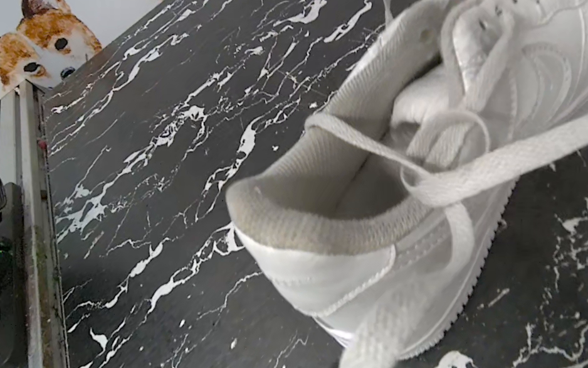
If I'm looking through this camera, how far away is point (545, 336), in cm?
About 17.8 cm.
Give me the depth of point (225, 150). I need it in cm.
About 34.9 cm.
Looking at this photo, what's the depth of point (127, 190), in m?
About 0.386 m.
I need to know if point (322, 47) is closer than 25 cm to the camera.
No.
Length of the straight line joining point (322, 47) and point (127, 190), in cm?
About 20.1 cm.
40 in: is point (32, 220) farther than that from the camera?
No.
